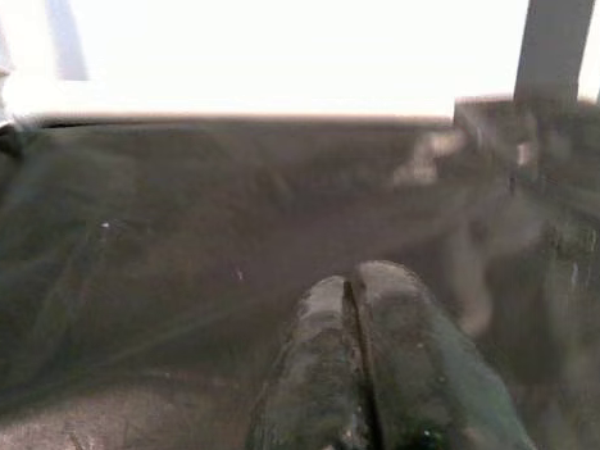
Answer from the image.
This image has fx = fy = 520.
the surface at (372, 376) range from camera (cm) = 6.3
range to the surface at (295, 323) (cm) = 8.3
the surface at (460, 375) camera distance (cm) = 6.1
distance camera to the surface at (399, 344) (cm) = 6.5
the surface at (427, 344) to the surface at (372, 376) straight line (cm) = 0.8
